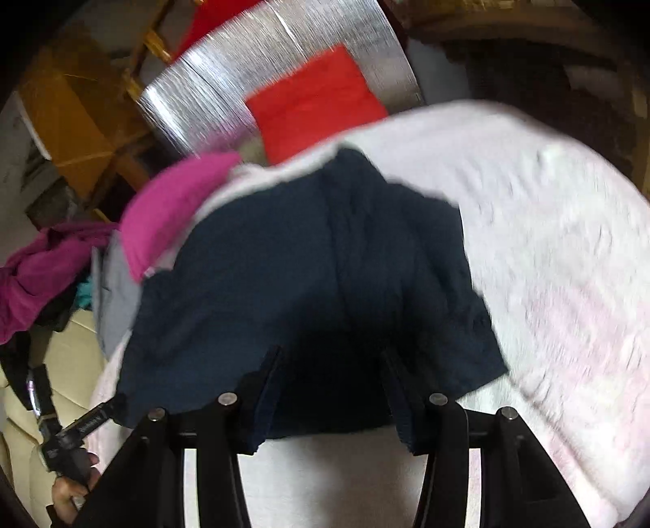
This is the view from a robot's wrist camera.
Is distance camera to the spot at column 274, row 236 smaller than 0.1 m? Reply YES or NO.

NO.

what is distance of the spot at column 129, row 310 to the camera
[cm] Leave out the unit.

56.4

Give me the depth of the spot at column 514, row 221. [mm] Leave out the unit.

199

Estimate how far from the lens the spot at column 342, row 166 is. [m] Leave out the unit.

0.273

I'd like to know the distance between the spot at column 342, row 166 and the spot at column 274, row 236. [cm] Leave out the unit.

12.2

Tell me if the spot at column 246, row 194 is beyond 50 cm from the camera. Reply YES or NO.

NO.

